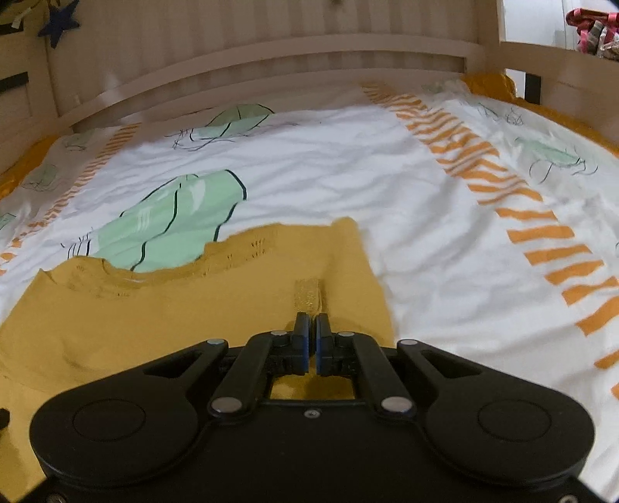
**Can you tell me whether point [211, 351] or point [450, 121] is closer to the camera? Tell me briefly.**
Closer: point [211, 351]

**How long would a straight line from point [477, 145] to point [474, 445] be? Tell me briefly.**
About 16.9 inches, straight-line.

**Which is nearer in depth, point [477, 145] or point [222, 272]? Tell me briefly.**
Point [222, 272] sits closer.

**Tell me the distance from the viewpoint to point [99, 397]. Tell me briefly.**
It's 1.9 inches away.

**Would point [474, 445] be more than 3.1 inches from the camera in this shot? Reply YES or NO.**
NO.

